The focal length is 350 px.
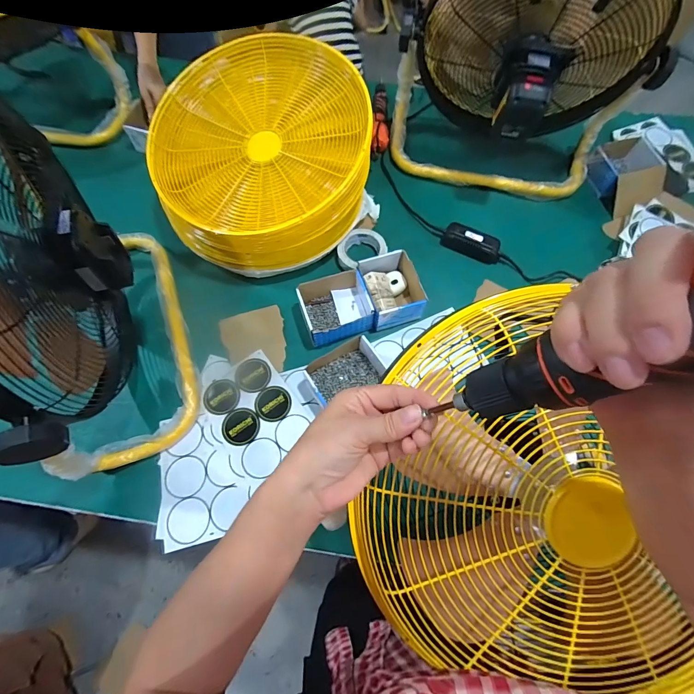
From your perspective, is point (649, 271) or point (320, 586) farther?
point (320, 586)

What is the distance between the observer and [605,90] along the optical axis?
706 mm

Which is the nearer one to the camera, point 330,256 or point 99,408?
point 99,408

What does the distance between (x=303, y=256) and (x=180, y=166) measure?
29.5 cm

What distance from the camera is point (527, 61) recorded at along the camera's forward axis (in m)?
0.645

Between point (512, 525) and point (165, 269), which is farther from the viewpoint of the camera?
point (165, 269)

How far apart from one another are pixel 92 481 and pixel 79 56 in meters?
1.150

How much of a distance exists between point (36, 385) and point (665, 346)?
20.79 inches

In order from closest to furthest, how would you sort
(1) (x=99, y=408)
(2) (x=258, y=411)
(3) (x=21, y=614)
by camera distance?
(1) (x=99, y=408), (2) (x=258, y=411), (3) (x=21, y=614)

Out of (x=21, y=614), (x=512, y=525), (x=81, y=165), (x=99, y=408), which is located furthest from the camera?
(x=21, y=614)

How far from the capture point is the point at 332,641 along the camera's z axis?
22.51 inches

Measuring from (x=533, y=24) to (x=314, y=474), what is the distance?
0.892 m

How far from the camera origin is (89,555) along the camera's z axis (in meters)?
1.194

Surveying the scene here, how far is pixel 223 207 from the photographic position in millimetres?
676

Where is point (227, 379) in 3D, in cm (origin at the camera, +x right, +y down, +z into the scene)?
(-23.0, 6.2, 67.2)

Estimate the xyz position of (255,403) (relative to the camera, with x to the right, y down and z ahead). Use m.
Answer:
(-0.173, 0.108, 0.657)

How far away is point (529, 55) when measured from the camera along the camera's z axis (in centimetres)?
64.0

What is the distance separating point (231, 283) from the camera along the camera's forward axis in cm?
74.5

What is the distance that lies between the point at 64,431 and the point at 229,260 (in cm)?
41.7

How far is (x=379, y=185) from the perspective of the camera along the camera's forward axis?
0.879 meters

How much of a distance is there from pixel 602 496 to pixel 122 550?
4.551 feet

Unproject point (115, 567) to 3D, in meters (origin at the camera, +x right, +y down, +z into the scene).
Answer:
(-0.768, 0.731, 1.153)

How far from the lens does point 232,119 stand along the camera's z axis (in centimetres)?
70.9
